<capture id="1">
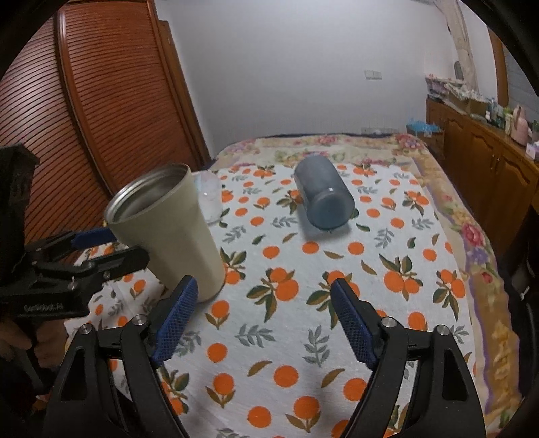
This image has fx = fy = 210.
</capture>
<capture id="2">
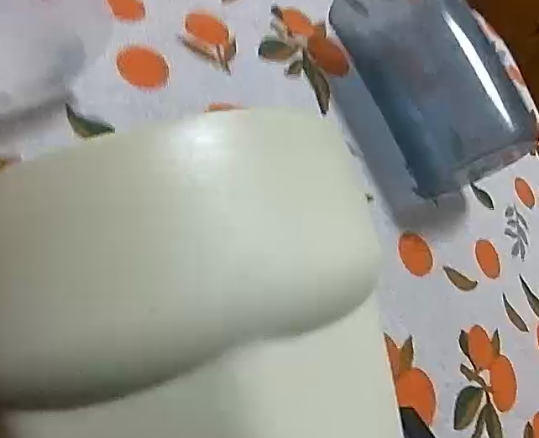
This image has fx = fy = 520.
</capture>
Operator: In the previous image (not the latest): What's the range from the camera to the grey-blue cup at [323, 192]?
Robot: 23.3 centimetres
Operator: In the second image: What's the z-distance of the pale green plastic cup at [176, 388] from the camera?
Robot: 5.9 centimetres
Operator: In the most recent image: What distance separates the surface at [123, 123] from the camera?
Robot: 17.1 centimetres
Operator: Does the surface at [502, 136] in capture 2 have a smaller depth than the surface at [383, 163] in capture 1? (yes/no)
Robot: yes
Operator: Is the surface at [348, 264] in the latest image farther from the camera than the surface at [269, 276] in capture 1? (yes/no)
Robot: no
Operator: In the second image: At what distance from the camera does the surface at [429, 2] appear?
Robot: 20.5 centimetres
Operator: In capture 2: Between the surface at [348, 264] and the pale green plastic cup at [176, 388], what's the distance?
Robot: 2.9 centimetres
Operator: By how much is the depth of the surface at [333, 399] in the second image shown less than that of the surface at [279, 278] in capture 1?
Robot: 15.4 centimetres
